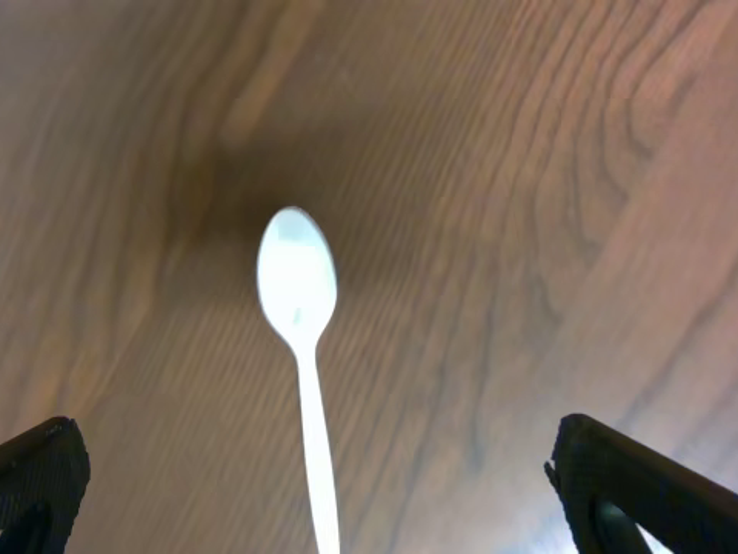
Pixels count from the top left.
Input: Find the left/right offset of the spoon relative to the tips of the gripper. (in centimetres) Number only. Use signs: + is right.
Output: -0.8
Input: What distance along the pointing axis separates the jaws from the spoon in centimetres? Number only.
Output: 14.9
